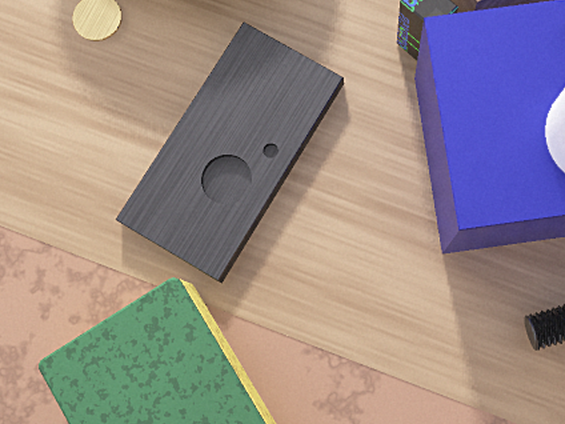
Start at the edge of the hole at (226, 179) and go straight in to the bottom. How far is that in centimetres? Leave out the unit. 0.4
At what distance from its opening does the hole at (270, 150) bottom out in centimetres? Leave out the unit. 0.4
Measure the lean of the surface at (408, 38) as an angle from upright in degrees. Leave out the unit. 0
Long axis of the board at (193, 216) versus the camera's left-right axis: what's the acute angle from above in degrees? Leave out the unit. 59
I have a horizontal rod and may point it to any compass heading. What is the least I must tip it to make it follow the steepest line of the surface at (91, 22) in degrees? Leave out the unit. 0
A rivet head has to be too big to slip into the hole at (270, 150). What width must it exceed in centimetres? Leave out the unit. 0.7
